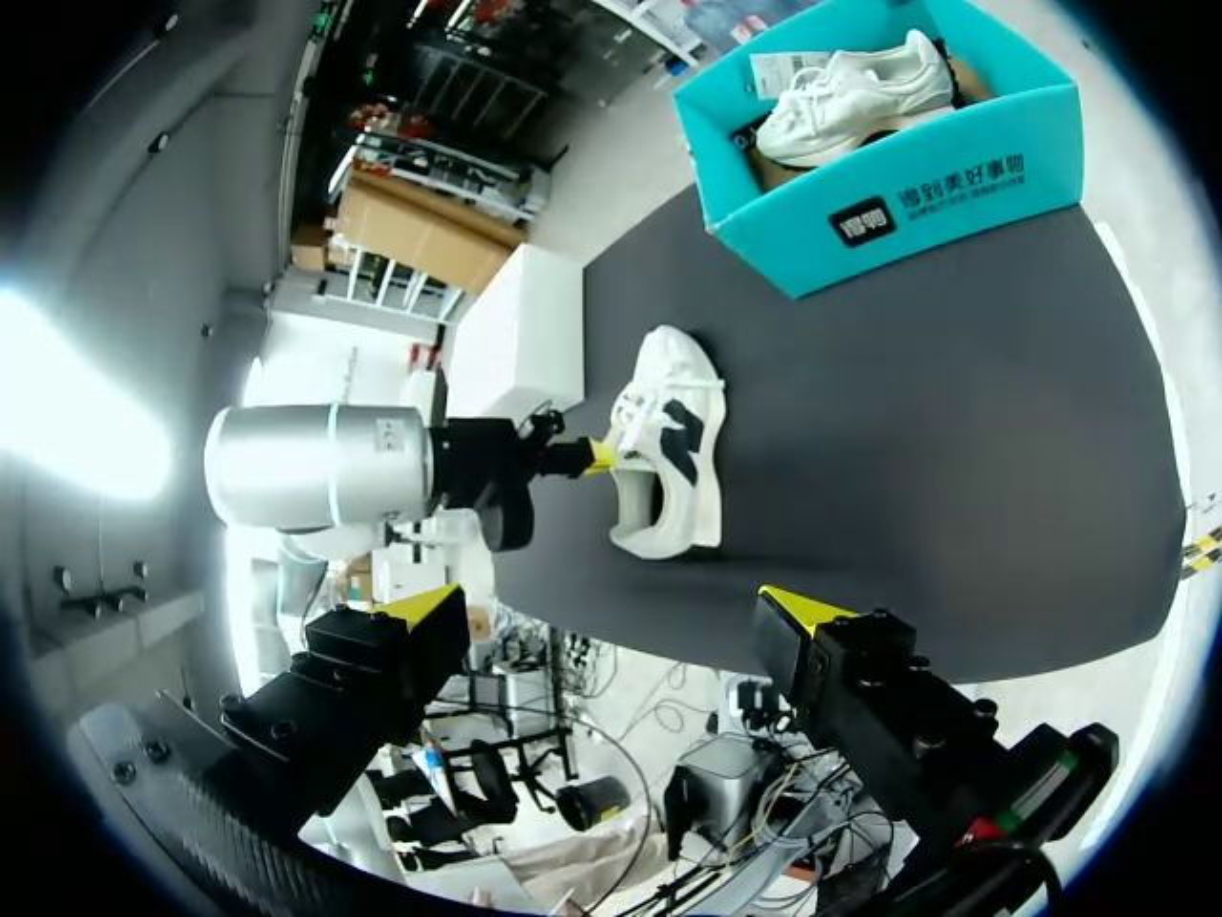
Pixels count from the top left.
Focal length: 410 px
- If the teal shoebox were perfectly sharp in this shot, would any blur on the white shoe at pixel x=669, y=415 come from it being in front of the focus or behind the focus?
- Behind the focus.
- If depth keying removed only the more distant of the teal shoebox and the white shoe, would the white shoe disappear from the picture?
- Yes.
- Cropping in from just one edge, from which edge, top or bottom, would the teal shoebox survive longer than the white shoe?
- Bottom.
